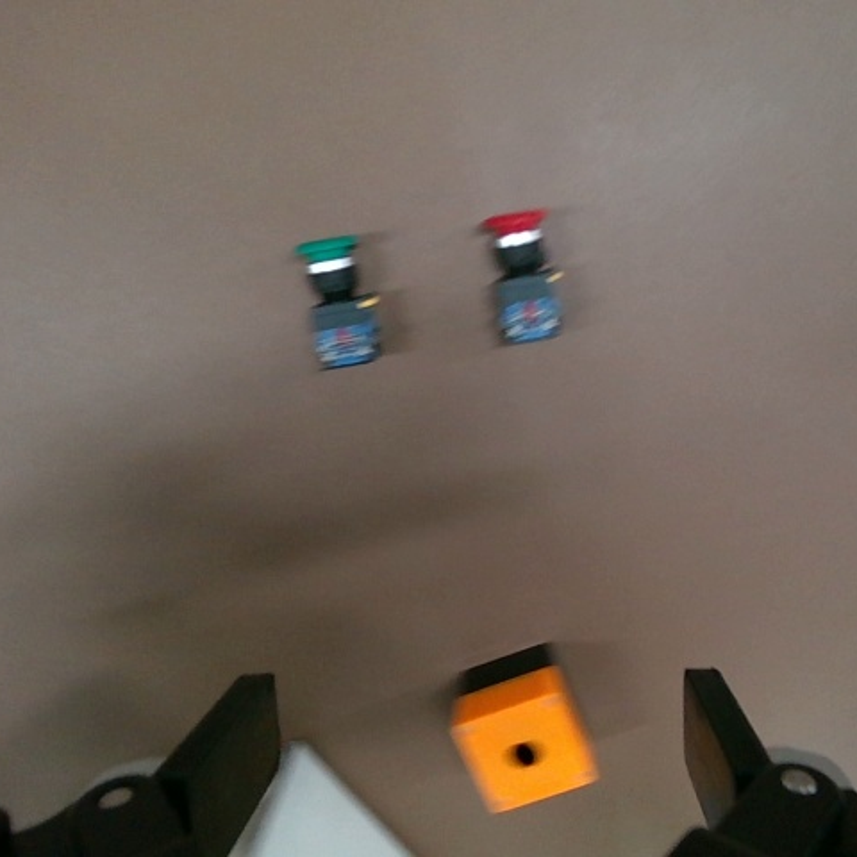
**Could you tell me the width of the orange box located at x=516, y=731?**
About 3.3in.

